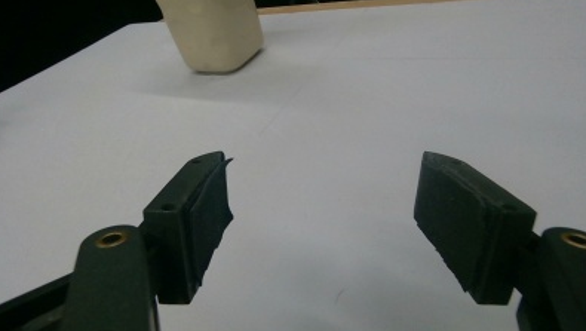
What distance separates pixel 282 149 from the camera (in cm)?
24.0

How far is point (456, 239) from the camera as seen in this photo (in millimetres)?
82

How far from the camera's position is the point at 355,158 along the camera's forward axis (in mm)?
216

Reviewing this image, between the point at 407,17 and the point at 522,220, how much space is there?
0.370m

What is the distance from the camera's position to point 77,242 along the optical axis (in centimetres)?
21.4

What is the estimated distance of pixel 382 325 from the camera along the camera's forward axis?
5.33 inches

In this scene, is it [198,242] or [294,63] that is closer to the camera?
[198,242]

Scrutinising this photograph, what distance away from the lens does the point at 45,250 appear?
0.706 ft

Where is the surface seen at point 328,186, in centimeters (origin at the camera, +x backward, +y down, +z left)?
(-20.2, 1.3, -2.2)

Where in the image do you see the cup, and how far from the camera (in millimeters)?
(208,25), 323 millimeters

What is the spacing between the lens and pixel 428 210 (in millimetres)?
95

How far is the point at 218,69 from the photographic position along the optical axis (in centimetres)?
35.8

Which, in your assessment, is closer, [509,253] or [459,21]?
[509,253]

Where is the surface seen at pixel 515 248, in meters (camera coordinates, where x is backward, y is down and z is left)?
(-0.070, 0.018, -0.049)

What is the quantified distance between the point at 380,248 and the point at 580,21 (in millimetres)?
294

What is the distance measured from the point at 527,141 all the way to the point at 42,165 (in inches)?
15.46

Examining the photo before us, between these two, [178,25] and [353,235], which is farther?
[178,25]

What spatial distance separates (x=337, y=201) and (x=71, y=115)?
34.9cm
